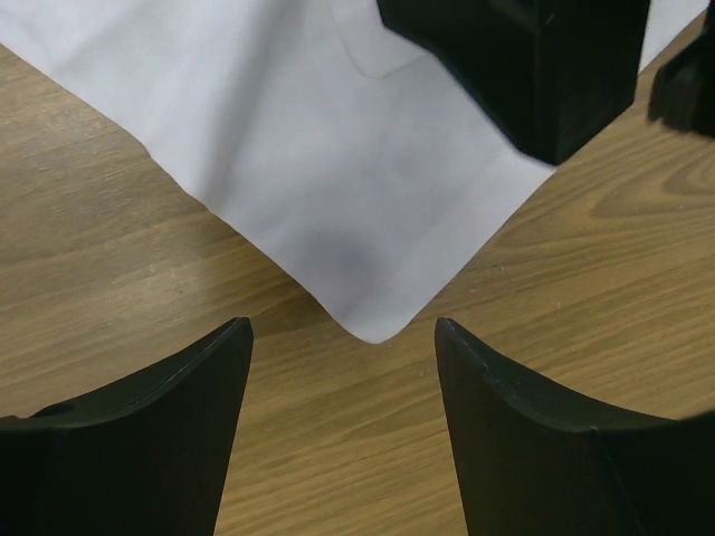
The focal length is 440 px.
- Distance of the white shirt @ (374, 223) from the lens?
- approx. 17.6cm
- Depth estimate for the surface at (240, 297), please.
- approx. 17.7cm
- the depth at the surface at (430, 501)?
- approx. 24.3cm
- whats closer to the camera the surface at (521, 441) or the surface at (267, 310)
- the surface at (521, 441)
